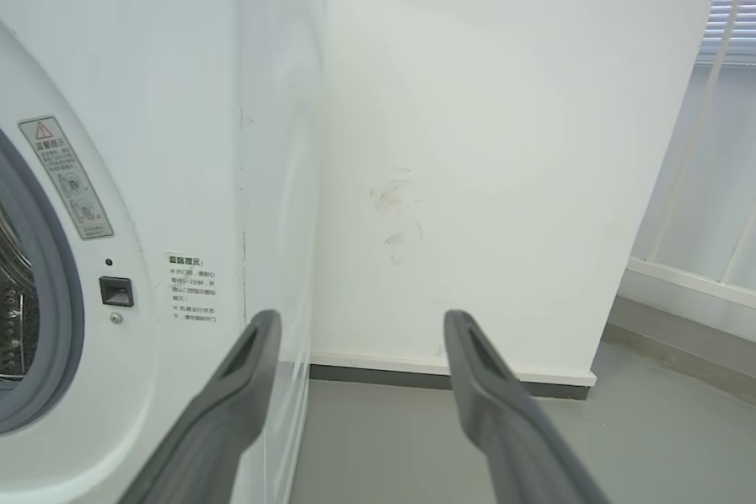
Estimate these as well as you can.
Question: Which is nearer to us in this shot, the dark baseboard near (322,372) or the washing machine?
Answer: Of the washing machine and the dark baseboard near (322,372), the one nearer the lens is the washing machine.

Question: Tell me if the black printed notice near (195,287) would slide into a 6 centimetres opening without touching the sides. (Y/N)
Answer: Y

